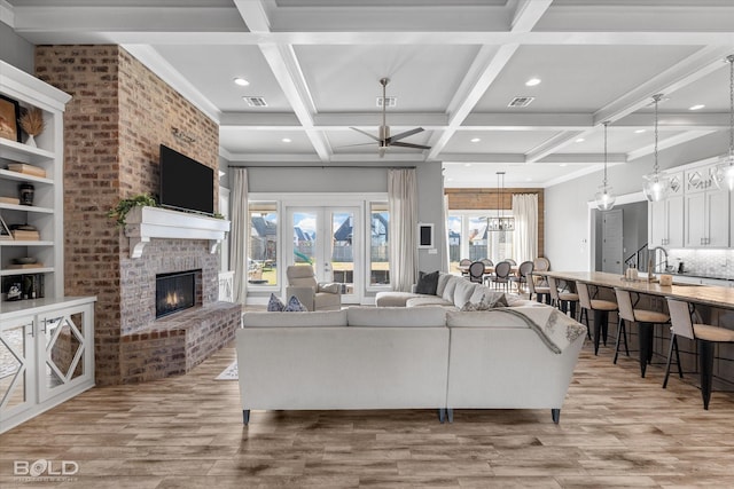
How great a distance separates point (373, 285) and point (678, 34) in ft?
20.5

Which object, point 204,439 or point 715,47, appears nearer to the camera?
point 204,439

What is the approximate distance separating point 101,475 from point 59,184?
8.51 feet

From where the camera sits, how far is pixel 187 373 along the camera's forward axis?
393cm

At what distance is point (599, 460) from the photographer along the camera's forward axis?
7.86 ft

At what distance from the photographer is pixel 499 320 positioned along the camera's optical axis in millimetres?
2887

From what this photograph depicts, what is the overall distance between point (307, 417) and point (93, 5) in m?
3.76

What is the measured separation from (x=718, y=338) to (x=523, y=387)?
5.52 feet

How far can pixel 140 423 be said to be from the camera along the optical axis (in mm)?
2865

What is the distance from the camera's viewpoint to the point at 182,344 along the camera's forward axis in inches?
154

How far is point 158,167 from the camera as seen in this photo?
4309mm

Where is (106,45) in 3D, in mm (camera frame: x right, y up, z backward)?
(-2371, 1813, -3555)

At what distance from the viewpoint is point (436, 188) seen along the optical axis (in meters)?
8.20

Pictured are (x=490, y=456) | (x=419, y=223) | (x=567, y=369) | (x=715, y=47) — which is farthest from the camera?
(x=419, y=223)

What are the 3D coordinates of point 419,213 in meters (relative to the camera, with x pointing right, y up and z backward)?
(1.09, 0.65, -8.20)

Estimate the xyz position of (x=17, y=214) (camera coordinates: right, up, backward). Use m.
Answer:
(-3.02, 0.26, -3.39)

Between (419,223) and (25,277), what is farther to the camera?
(419,223)

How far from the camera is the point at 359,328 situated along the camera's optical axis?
285cm

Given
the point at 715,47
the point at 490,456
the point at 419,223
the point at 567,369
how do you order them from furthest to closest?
the point at 419,223, the point at 715,47, the point at 567,369, the point at 490,456

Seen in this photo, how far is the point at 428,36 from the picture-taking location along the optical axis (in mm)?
3234

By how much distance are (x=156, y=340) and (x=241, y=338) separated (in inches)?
61.0

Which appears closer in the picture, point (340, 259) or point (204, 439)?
point (204, 439)

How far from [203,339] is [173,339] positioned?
0.51 metres
